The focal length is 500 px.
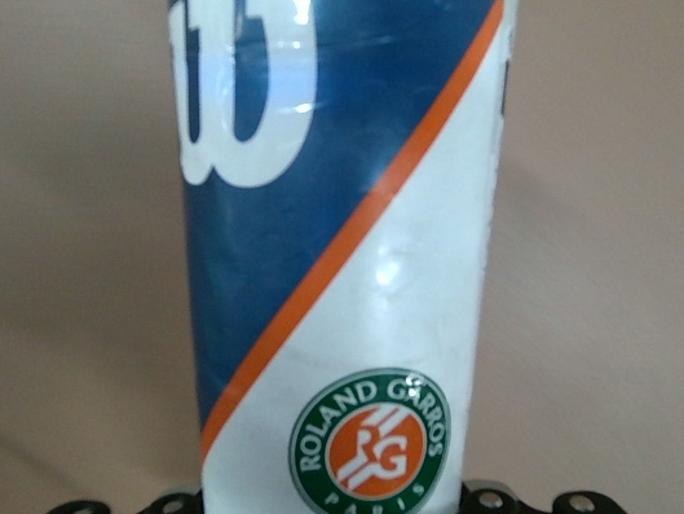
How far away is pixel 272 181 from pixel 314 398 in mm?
37

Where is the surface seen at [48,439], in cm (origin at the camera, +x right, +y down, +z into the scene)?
(-13.4, 8.4, 23.3)

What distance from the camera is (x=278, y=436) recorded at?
0.287 ft

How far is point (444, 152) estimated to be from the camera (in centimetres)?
8.1

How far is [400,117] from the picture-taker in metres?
0.08

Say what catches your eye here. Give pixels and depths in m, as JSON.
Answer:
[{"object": "can", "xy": [344, 281], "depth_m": 0.082}]

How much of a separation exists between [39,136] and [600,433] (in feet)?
0.96

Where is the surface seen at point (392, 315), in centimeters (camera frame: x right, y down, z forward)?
(0.9, 1.0, 8.4)

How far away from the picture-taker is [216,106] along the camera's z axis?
0.08 metres

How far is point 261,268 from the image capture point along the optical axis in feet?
0.27

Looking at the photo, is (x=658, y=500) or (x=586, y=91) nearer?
(x=586, y=91)

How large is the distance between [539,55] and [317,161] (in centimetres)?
18.2

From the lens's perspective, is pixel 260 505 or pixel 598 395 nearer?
pixel 260 505

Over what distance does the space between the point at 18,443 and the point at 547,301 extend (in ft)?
0.83

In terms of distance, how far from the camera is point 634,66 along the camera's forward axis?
0.22m

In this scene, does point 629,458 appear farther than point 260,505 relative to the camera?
Yes

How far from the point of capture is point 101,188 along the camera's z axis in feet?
0.73

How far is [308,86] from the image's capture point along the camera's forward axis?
2.99 inches
